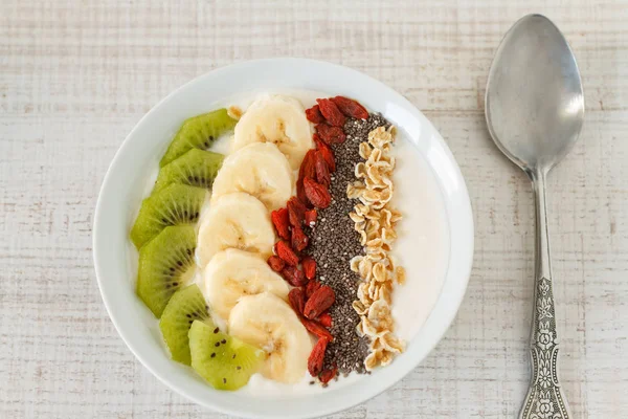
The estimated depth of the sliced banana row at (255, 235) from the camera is 41.5 centimetres.
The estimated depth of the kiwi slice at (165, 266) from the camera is 41.8 centimetres.
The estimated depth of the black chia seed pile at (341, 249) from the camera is 41.9 centimetres.
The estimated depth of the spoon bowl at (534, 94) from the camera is 45.8 centimetres.
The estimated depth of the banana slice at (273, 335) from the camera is 40.6 centimetres.
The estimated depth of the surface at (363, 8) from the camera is 47.7 centimetres.
